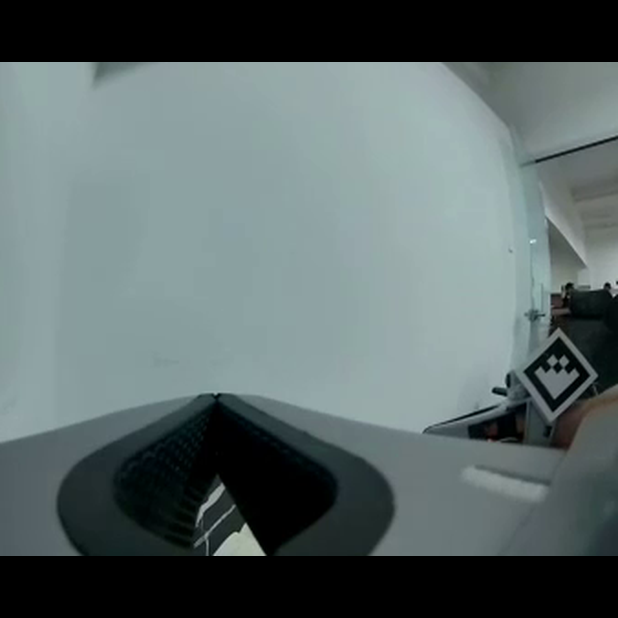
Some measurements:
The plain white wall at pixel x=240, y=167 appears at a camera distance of 660 mm.
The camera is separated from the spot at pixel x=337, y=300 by 874 mm.
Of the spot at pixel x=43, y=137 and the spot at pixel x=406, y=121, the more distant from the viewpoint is the spot at pixel x=406, y=121.
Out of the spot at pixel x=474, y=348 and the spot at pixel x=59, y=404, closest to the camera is the spot at pixel x=59, y=404.
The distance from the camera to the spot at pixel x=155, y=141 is 525 mm.
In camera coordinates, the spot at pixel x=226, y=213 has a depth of 649 mm.
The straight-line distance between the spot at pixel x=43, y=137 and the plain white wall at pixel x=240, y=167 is 489 mm.
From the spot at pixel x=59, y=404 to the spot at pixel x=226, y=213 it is 630 mm.
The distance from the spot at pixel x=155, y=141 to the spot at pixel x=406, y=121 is 1063 mm.
